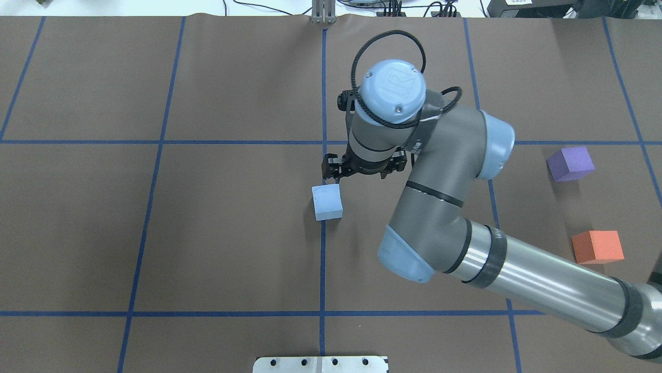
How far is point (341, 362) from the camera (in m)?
0.711
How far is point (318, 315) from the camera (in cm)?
75.7
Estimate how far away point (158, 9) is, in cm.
118.5
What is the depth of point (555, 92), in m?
0.961
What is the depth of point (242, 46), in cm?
100.1
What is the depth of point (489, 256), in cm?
43.0
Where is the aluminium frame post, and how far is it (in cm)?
(323, 12), 98.9 cm
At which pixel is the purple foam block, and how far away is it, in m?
(569, 163), 0.822 m
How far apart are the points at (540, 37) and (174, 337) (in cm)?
120.3
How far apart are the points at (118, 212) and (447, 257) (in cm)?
74.1
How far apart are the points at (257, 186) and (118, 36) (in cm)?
61.9
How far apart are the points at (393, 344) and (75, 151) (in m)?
0.867
